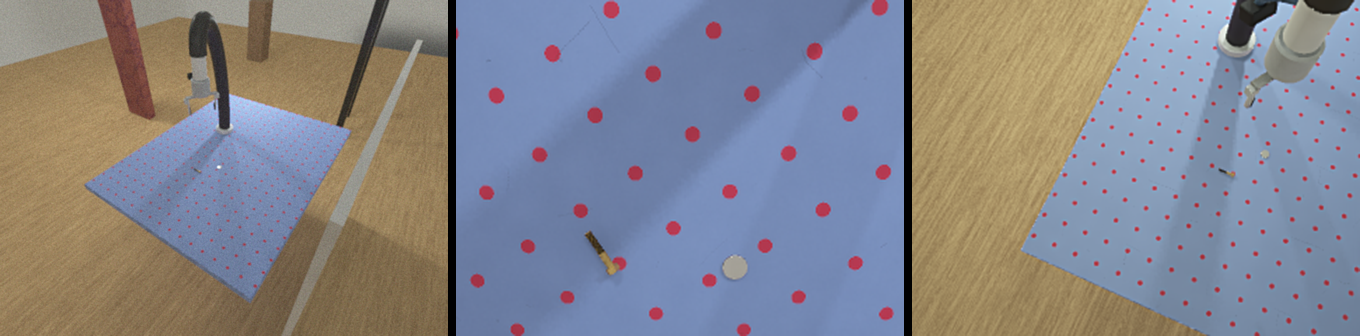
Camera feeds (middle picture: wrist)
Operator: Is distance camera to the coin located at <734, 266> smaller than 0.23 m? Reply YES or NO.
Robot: NO
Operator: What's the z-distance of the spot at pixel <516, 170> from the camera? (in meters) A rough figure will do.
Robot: 0.36 m
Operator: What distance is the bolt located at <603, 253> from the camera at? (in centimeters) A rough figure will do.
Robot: 36 cm
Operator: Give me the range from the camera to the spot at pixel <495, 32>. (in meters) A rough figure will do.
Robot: 0.35 m
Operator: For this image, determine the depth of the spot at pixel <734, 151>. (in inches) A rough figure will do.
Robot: 14 in
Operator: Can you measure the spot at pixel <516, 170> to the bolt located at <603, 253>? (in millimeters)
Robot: 87 mm
